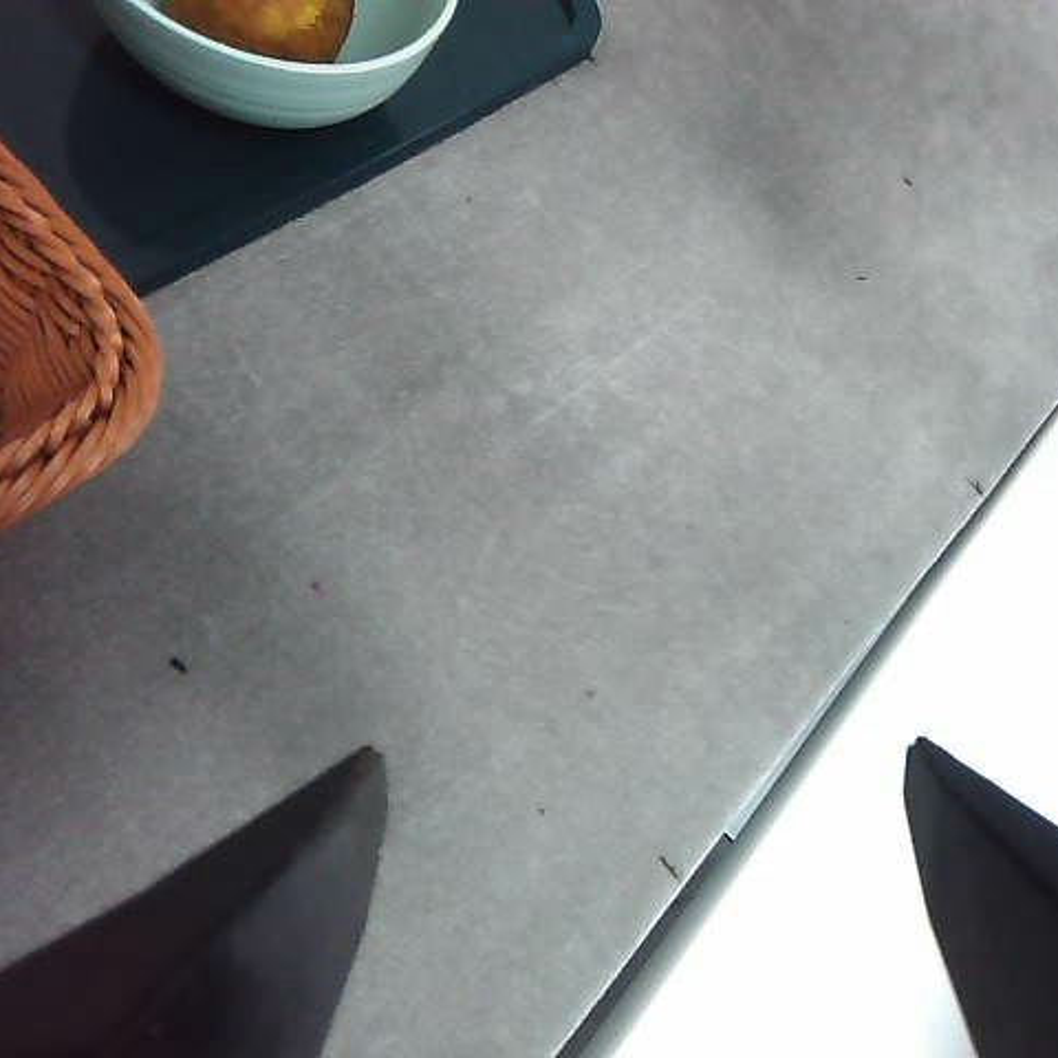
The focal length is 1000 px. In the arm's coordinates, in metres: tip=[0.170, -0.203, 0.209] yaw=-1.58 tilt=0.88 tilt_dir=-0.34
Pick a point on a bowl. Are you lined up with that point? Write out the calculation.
Bowl: pixel (276, 93)
Spot straight below the gripper: (407, 918)
Offset right in the picture ≈ -0.073 m
Offset up in the picture ≈ 0.228 m
Picture right, in the arm's axes = (cos(yaw), sin(yaw)) = (cos(-1.58), sin(-1.58)) = (-0.009, -1.000)
Picture up, in the arm's axes = (-sin(yaw), cos(yaw)) = (1.000, -0.009)
Move = offset right × picture right + offset up × picture up = -0.073 × (-0.009, -1.000) + 0.228 × (1.000, -0.009) = (0.229, 0.071) m
Goal = tip + move = (0.170, -0.203) + (0.229, 0.071) = (0.399, -0.132) m
Length of the move = √(0.229² + 0.071²) = 0.240 m
Lined up (within 0.02 m)? 0.240 ≥ 0.02, so no
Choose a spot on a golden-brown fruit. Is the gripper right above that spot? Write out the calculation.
Golden-brown fruit: pixel (303, 42)
Spot straight below the gripper: (407, 918)
Offset right in the picture ≈ -0.069 m
Offset up in the picture ≈ 0.259 m
Picture right, in the arm's axes = (cos(yaw), sin(yaw)) = (cos(-1.58), sin(-1.58)) = (-0.009, -1.000)
Picture up, in the arm's axes = (-sin(yaw), cos(yaw)) = (1.000, -0.009)
Move = offset right × picture right + offset up × picture up = -0.069 × (-0.009, -1.000) + 0.259 × (1.000, -0.009) = (0.260, 0.067) m
Goal = tip + move = (0.170, -0.203) + (0.260, 0.067) = (0.430, -0.136) m
Length of the move = √(0.260² + 0.067²) = 0.268 m
Lined up (within 0.02 m)? 0.268 ≥ 0.02, so no
